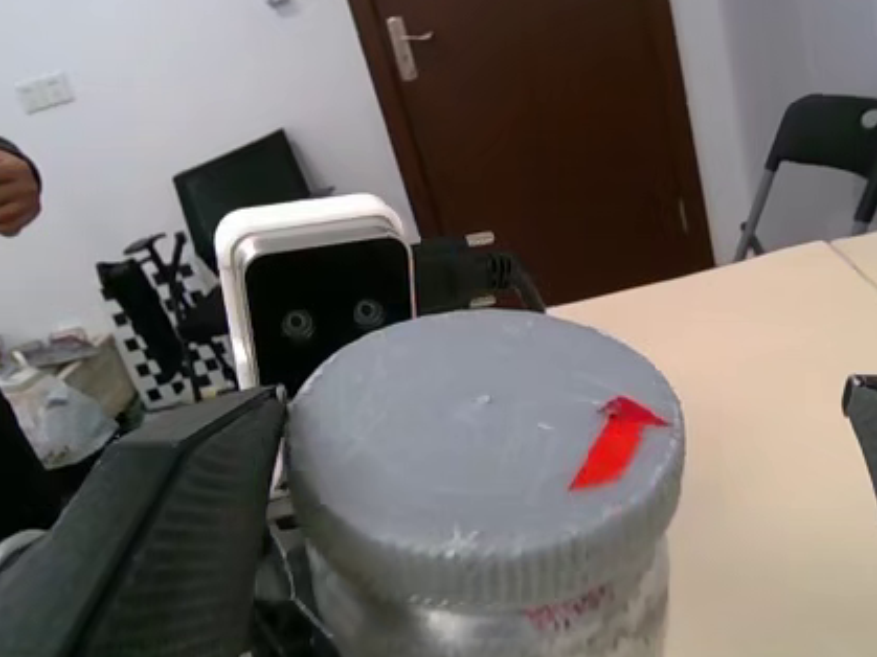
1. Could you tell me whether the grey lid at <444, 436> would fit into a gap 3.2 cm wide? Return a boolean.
False
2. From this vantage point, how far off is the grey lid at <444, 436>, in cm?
9.3 cm.
